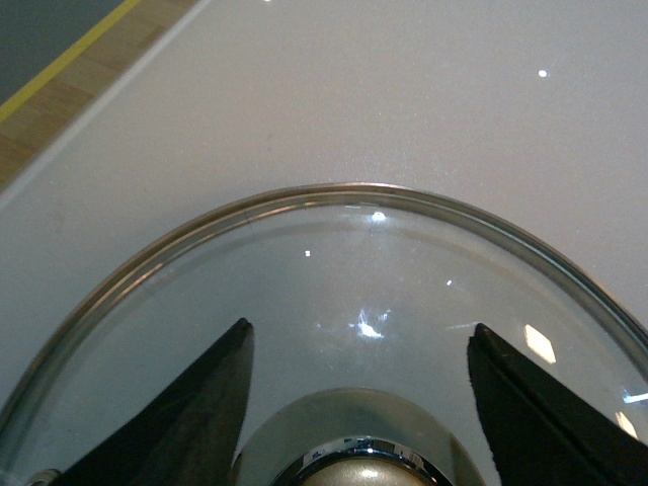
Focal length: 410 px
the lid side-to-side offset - Right by 8 millimetres.
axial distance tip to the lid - 57 millimetres.
